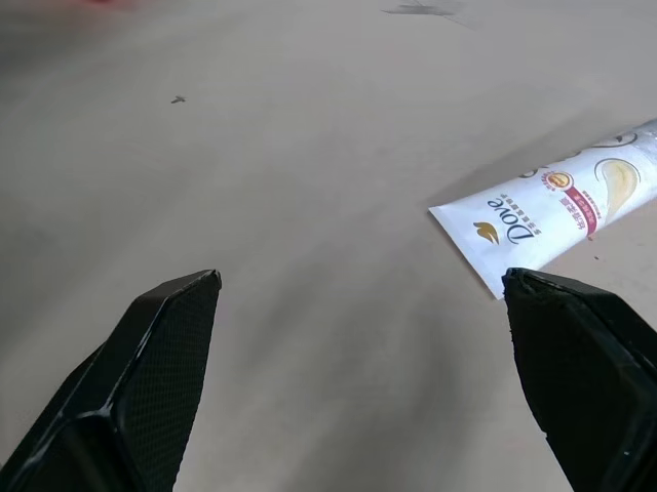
viewer distance to the tube at pixel x=554, y=206:
19.5cm
point x=438, y=21 z-depth:
32.5cm
point x=547, y=186 depth estimate:
19.9cm
